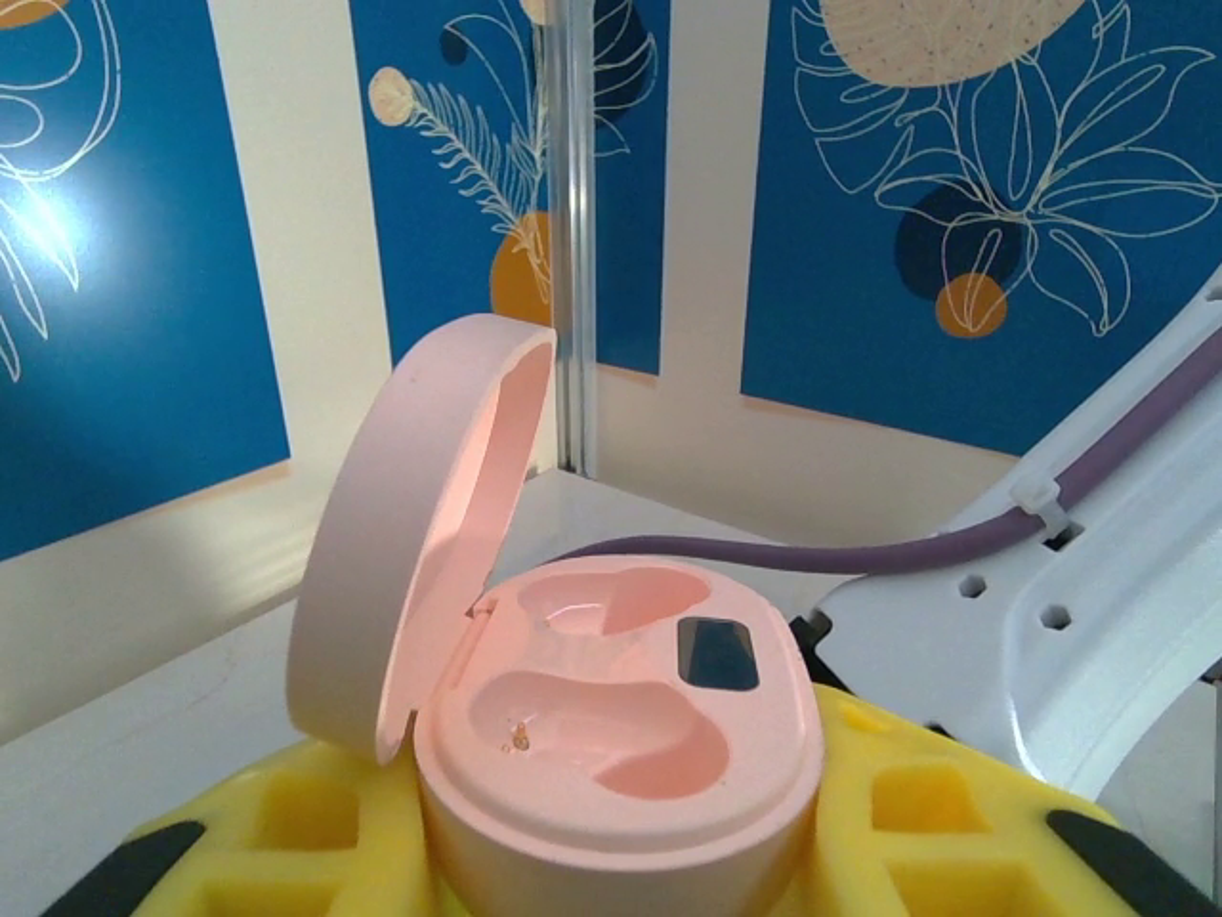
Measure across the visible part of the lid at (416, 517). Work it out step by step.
Physical span ≈ 4.4 cm
Opposite edges: (328, 740), (497, 316)
Span in the image = √((497 − 328)² + (740 − 316)²) = 456 px
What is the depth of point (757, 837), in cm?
6.1
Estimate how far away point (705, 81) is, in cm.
77.6
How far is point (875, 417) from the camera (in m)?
0.781
